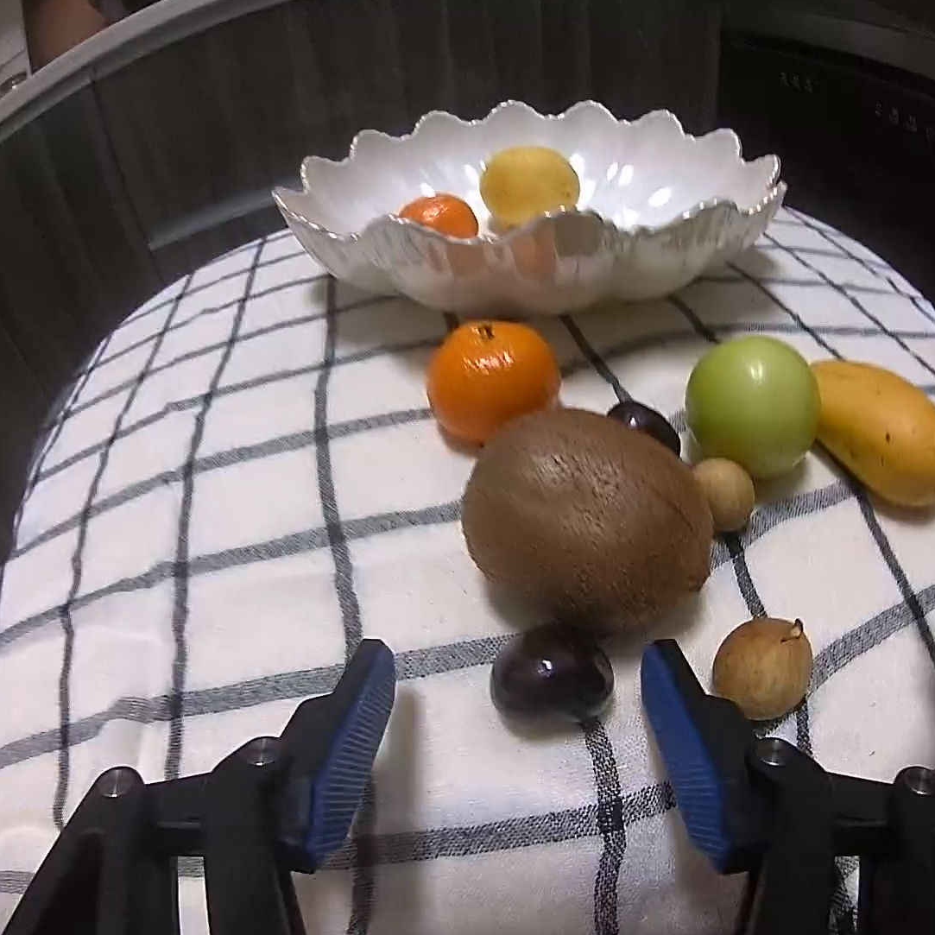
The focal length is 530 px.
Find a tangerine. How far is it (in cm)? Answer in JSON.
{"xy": [491, 373], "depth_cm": 17.1}
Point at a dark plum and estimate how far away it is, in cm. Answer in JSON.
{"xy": [554, 669], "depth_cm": 11.5}
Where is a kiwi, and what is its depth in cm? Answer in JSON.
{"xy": [583, 517], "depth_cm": 11.5}
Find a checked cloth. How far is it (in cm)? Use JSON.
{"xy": [243, 498], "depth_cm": 18.3}
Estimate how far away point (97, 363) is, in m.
0.271
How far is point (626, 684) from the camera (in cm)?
13.4
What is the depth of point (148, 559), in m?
0.166
